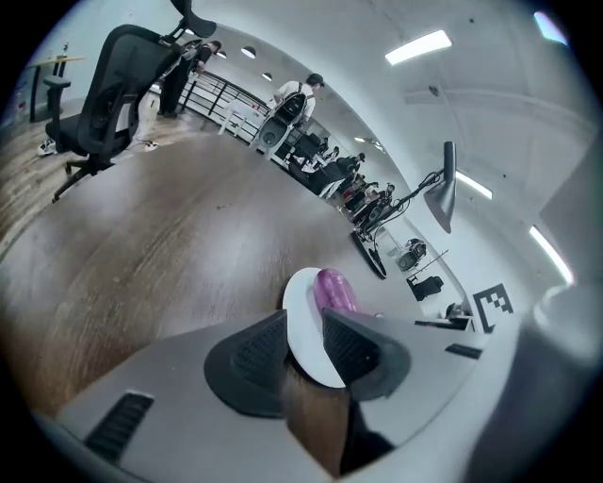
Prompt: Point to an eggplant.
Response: [335, 289]

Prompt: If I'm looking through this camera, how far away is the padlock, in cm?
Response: This image doesn't seem to have a padlock in it.

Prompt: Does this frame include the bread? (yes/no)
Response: no

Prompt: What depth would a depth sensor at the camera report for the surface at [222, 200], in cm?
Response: 19.1 cm

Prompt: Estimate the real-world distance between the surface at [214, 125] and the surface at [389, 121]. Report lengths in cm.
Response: 408.5 cm

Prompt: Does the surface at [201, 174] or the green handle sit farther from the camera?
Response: There isn't a green handle in this view.

